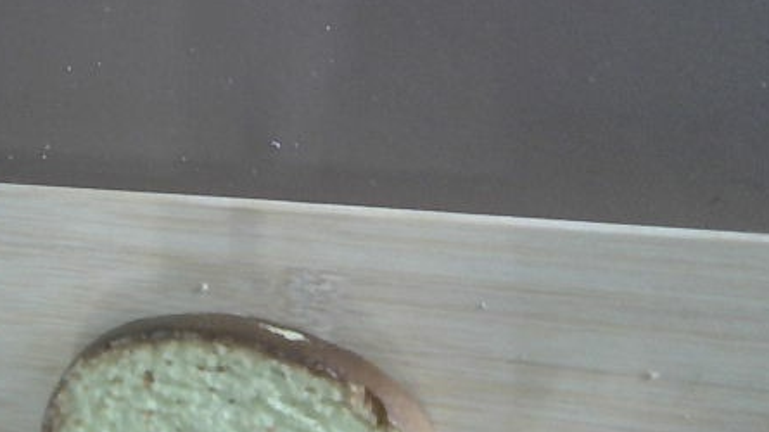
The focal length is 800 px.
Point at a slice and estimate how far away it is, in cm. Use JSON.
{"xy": [206, 415], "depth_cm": 20.8}
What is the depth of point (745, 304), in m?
0.196
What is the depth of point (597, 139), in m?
0.220
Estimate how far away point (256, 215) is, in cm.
22.9
